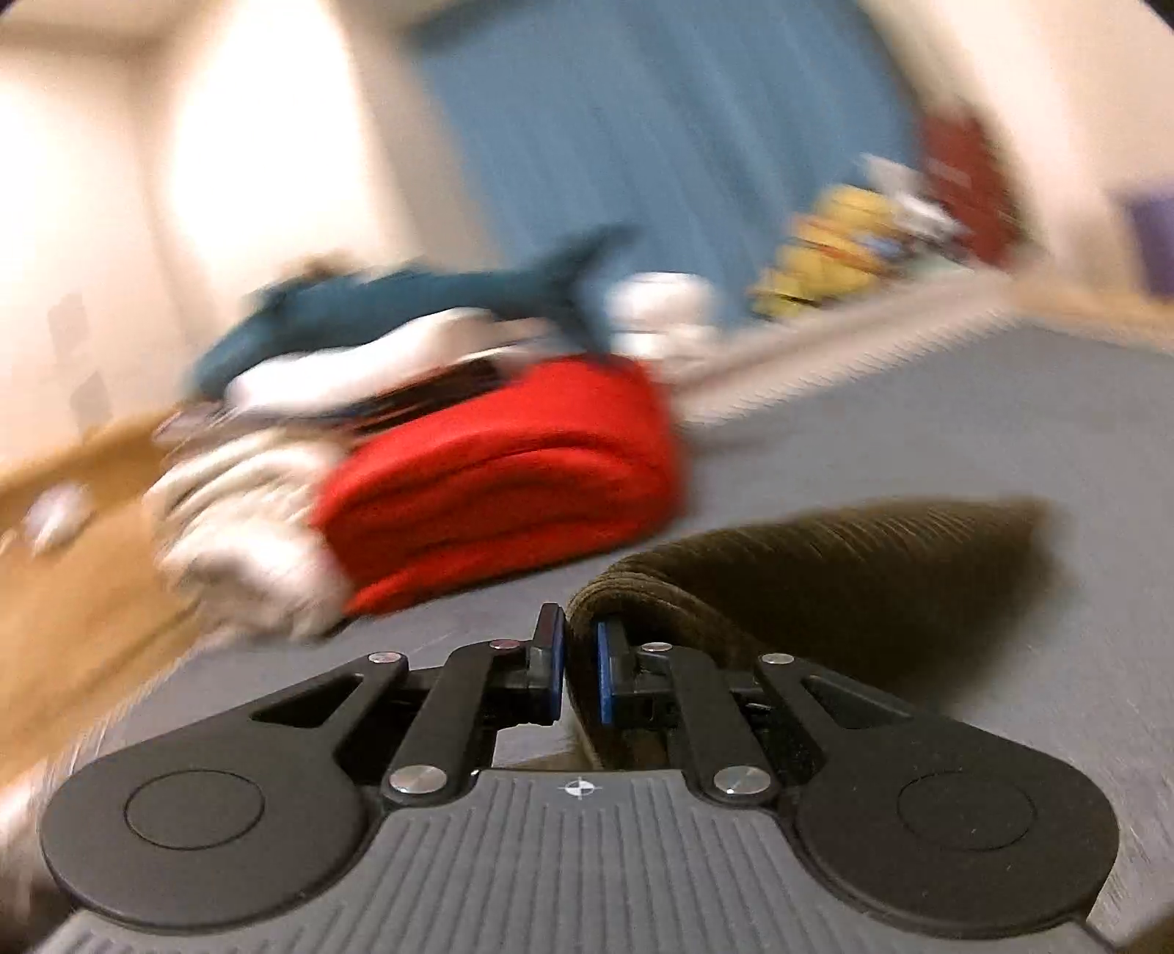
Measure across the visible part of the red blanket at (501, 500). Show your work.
Physical span ≈ 27.8 cm
Opposite edges: (471, 400), (523, 570)
Span in the image = sqrt((523 - 471)^2 + (570 - 400)^2) = 178 px
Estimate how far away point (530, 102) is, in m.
1.802
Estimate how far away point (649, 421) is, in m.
0.829
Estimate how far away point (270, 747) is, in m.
0.059
